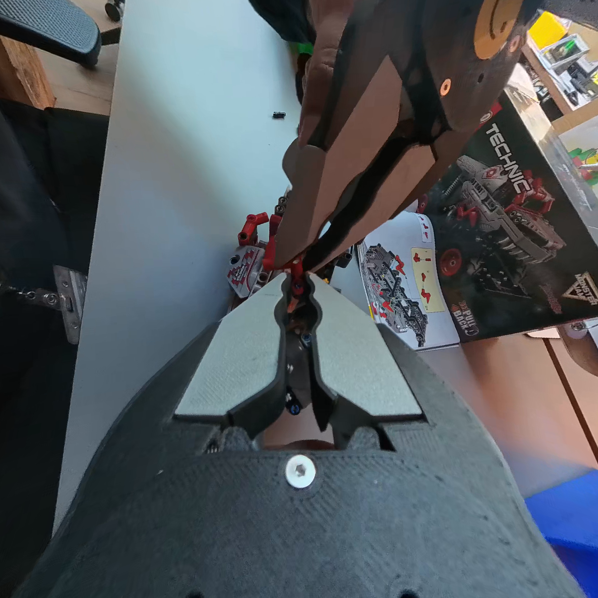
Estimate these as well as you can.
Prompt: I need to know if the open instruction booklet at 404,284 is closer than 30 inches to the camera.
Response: yes

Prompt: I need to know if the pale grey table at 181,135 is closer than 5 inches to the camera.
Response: no

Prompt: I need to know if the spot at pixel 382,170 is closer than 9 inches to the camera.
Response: yes

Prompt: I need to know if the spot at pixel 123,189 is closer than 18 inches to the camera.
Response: yes

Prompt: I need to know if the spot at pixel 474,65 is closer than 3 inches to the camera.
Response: no

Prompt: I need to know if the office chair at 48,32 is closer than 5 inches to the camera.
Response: no

